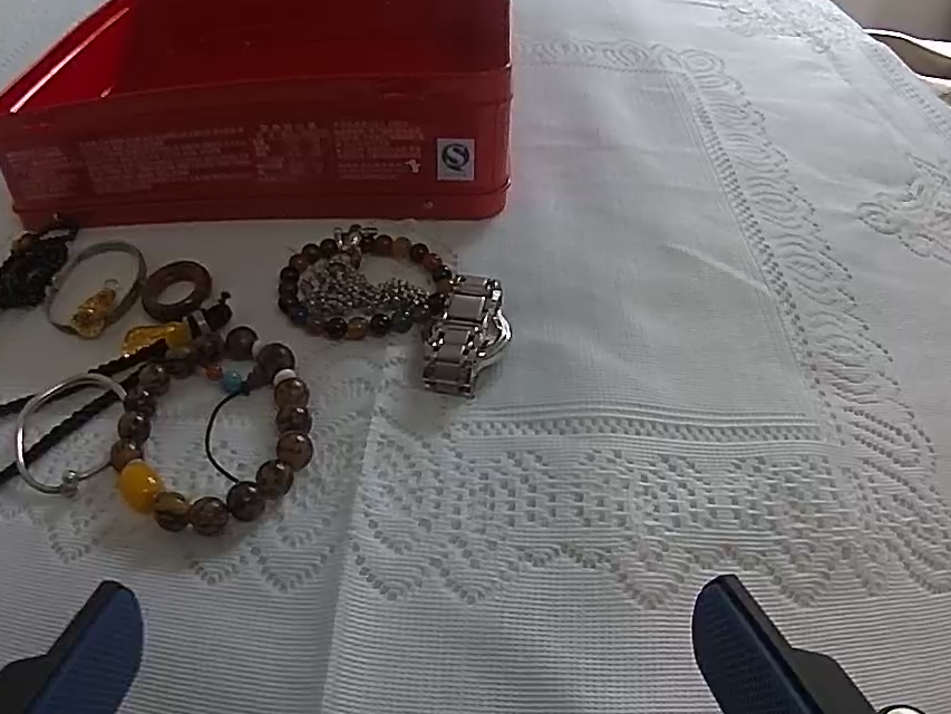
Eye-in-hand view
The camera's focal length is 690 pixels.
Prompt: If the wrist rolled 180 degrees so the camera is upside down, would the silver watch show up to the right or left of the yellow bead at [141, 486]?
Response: left

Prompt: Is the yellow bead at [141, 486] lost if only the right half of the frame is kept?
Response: yes

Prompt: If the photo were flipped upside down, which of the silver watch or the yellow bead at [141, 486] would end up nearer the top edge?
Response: the yellow bead

